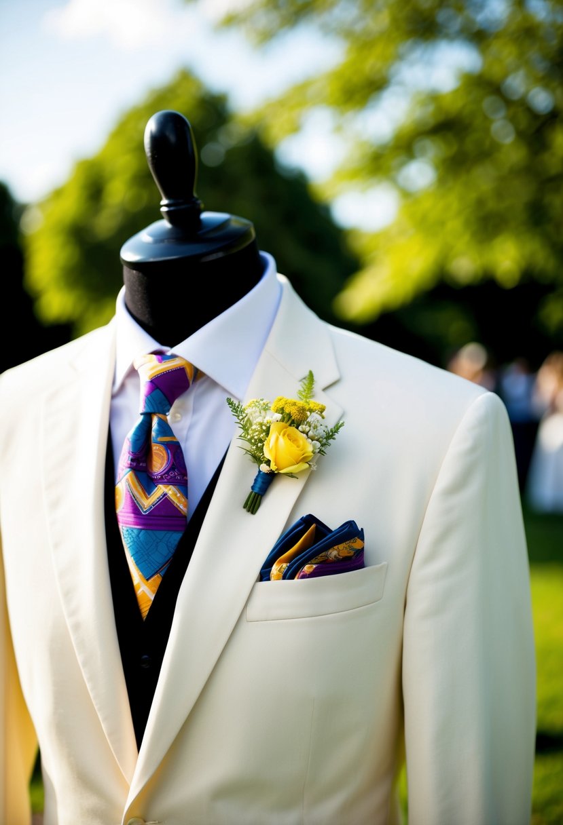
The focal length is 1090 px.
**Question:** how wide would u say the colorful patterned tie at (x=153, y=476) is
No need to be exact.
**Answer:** I'd put it at 7cm.

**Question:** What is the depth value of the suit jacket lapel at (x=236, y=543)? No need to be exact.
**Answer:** About 105cm.

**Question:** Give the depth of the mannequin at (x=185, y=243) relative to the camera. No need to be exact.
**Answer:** Somewhere near 115cm.

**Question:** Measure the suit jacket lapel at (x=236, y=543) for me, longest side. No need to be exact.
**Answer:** It comes to about 50cm.

